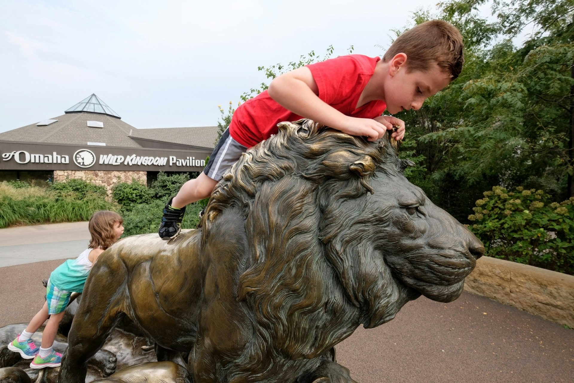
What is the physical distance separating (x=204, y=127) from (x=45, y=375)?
92.8 ft

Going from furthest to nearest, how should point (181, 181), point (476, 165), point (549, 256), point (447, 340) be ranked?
point (181, 181) → point (476, 165) → point (549, 256) → point (447, 340)

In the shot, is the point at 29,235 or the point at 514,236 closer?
the point at 514,236

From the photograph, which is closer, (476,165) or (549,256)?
(549,256)

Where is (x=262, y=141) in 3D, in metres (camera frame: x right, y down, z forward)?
(-0.09, -0.19, 1.43)

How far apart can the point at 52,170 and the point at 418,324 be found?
47.6 feet

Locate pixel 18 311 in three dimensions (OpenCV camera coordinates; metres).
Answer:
(-3.32, 1.48, 4.63)

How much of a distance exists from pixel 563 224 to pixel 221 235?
5136 mm

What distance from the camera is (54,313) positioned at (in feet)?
8.27

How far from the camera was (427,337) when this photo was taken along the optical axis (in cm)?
403

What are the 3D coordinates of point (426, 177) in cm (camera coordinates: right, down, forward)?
(369, -37, 984)

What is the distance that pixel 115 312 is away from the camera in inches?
66.2

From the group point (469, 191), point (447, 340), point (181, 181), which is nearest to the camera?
point (447, 340)

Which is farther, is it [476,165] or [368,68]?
[476,165]

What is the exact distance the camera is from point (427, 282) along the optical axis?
3.86 ft

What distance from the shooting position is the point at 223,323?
1277 millimetres

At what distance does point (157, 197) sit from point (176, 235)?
564 inches

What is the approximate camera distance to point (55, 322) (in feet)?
8.29

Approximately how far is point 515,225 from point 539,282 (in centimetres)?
116

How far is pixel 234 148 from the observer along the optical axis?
5.35 ft

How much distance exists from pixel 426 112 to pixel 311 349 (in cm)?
1090

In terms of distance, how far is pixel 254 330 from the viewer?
1244mm

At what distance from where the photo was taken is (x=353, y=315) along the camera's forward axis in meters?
1.19
